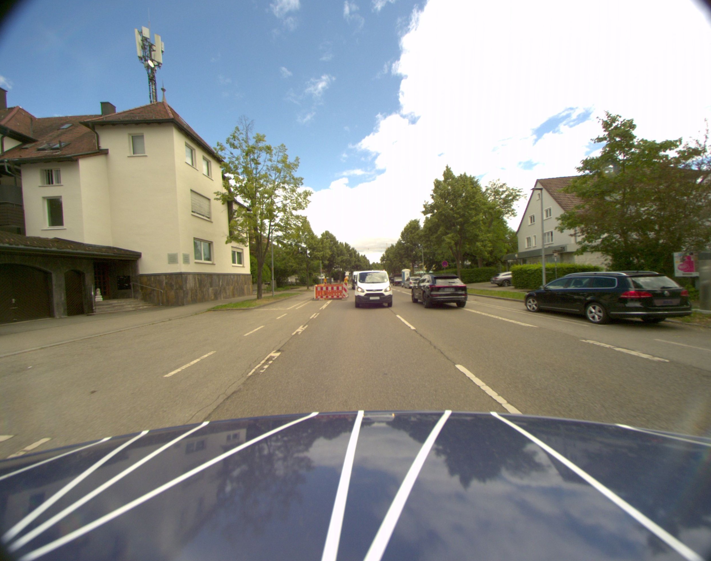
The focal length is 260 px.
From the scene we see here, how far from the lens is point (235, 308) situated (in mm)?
14652

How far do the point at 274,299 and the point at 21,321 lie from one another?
11.9 meters

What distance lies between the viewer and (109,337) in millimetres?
8474

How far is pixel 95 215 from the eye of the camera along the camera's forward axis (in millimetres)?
14761

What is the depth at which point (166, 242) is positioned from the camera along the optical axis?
15504 millimetres

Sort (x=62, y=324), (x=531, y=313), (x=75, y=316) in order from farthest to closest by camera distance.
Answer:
(x=75, y=316) > (x=62, y=324) > (x=531, y=313)

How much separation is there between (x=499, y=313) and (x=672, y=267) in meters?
8.37

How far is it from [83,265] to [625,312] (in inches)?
889

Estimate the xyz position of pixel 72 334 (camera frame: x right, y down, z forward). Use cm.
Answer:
(-925, 178, 871)

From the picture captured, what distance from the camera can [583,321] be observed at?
27.5 feet

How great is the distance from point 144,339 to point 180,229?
971cm

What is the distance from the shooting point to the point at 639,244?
11.5m

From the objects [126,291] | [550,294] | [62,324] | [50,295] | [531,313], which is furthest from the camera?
[126,291]

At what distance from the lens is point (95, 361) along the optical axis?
589cm

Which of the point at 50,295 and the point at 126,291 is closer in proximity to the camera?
the point at 50,295

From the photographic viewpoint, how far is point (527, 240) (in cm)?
3250

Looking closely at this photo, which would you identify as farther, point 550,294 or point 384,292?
point 384,292

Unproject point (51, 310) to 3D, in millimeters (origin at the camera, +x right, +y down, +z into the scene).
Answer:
(-14348, 1425, 12591)

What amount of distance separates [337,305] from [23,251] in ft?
44.0

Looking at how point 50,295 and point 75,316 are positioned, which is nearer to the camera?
point 50,295

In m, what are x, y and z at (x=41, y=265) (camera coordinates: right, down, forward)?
(-14.33, -0.67, 12.19)

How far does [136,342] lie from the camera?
7.59 metres

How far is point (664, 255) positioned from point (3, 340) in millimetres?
24389
